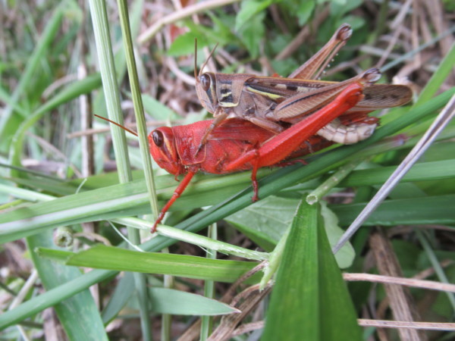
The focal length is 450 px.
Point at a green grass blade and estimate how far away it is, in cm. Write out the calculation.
Pixel: (155, 263)
Opposite edges: (39, 252), (256, 278)
Size in the image = sqrt((256 - 39)^2 + (278 - 252)^2) = 219 px
Physical size: about 4.2 cm
Distance from the camera = focal length * physical size / size in the image = 450 * 4.2 / 219 = 8.6 cm
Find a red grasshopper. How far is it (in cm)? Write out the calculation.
Pixel: (241, 144)
Opposite edges: (157, 162), (375, 121)
Size in the image = sqrt((375 - 157)^2 + (162 - 121)^2) = 222 px
Physical size: about 5.3 cm
Distance from the camera = focal length * physical size / size in the image = 450 * 5.3 / 222 = 10.7 cm
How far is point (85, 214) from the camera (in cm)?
9.5
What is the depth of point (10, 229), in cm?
9.3
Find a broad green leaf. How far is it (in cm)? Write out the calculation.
Pixel: (280, 219)
Opposite edges: (227, 217), (351, 246)
Size in the image = sqrt((351 - 227)^2 + (246 - 217)^2) = 127 px
Physical size: about 3.0 cm
Distance from the camera = focal length * physical size / size in the image = 450 * 3.0 / 127 = 10.6 cm
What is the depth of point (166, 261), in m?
0.087
